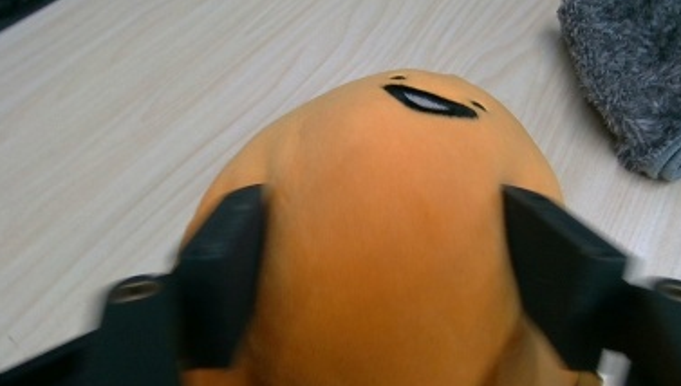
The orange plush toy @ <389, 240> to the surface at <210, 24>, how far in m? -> 0.286
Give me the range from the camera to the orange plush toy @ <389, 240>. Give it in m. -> 0.084
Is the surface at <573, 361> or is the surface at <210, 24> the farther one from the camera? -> surface at <210, 24>
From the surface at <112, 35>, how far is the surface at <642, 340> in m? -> 0.368
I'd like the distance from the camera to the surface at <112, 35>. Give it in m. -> 0.309
